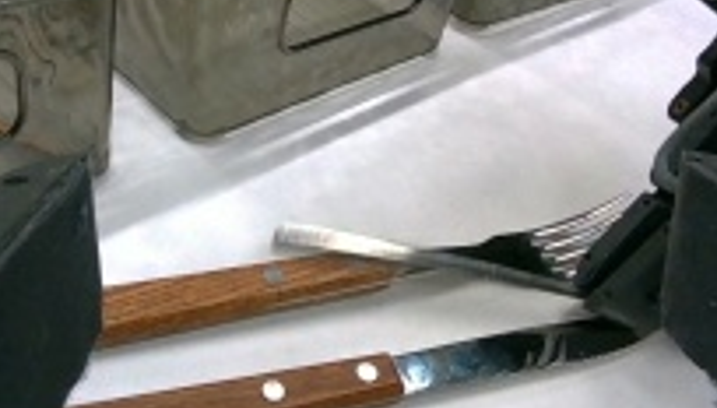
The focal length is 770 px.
Distance from pixel (472, 177) to pixel (325, 65), in centimeters?
Around 7.5 cm

Distance from pixel (96, 75) to pixel (412, 357), in centimeters?
Around 12.7 cm

Distance from pixel (606, 265) to pixel (188, 311), in centimeters?
Around 13.0 cm

How far is pixel (412, 357) from me, looking through this camera, in centimeters?
Around 22.6 cm

How far is pixel (188, 311) from me, looking through this camera, in centimeters?
Around 21.5 cm

